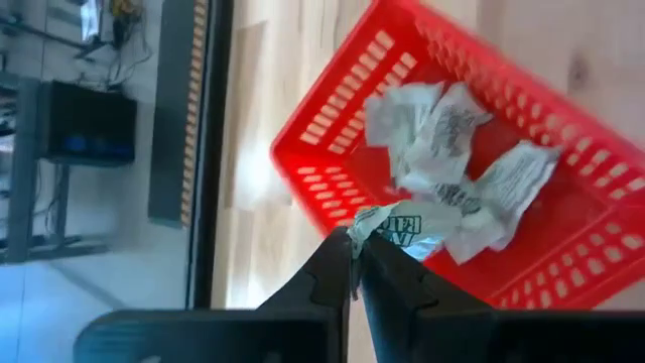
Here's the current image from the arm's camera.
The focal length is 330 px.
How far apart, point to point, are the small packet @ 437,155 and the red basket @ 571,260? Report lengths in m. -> Just about 0.071 metres.
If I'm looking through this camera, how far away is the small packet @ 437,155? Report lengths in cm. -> About 16.1 centimetres from the camera.
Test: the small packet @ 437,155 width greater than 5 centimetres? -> No.
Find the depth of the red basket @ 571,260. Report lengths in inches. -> I'd estimate 5.4 inches.
